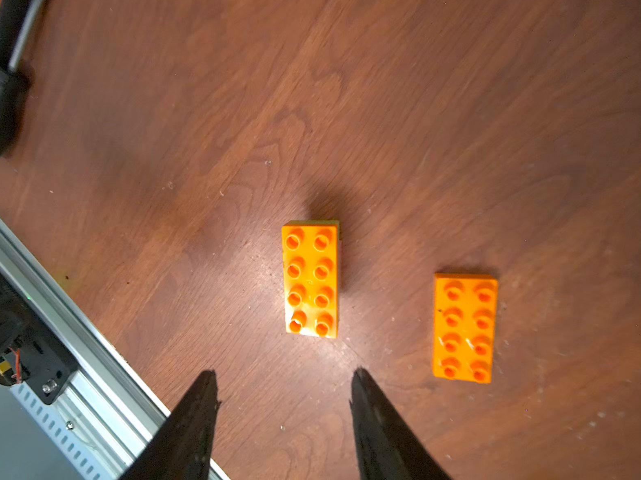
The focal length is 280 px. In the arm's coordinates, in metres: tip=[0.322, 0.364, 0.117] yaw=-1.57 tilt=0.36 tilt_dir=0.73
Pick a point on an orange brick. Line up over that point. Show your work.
Orange brick: at (466, 293)
Where the gripper would land: (317, 301)
Gap right in the picture ≈ 0.086 m
Gap up in the picture ≈ 0.002 m
Picture right, in the arm's axes = (cos(yaw), sin(yaw)) = (cos(-1.57), sin(-1.57)) = (0.001, -1.000)
Picture up, in the arm's axes = (-sin(yaw), cos(yaw)) = (1.000, 0.001)
Move = gap right × picture right + gap up × picture up = 0.086 × (0.001, -1.000) + 0.002 × (1.000, 0.001) = (0.002, -0.086) m
New position = tip + move = (0.322, 0.364) + (0.002, -0.086) = (0.324, 0.278) m
Length of the move = √(0.002² + (-0.086)²) = 0.086 m
Lined up before the move (within 0.02 m)? 0.086 ≥ 0.02, so no
